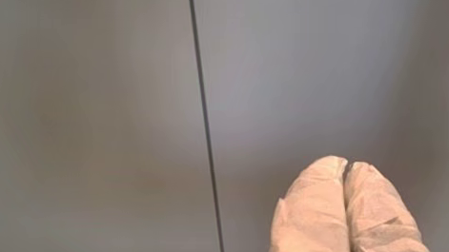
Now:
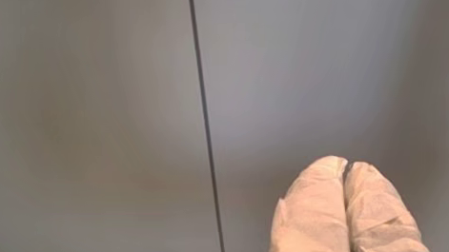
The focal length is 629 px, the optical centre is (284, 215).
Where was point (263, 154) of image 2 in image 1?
[263, 154]
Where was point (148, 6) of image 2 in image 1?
[147, 5]
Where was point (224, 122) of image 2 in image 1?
[223, 122]
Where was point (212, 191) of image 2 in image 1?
[211, 191]
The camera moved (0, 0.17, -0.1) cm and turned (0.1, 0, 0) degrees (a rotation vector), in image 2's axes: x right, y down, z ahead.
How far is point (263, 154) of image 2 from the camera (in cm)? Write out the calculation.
Match in image 1: (263, 154)
Lens distortion: small
Without the rotation = (263, 154) rotated by (-0.1, 0, 0) degrees = (263, 155)
Shift in y = 155 - 154 = 1 px, too small to triangulate
Depth ≈ 78.4 cm
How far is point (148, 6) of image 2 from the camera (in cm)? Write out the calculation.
Match in image 1: (147, 5)
Lens distortion: small
Without the rotation = (147, 5) rotated by (-0.1, 0, 0) degrees = (147, 6)
Shift in x = 147 - 148 = -1 px, too small to triangulate
Depth ≈ 63.8 cm
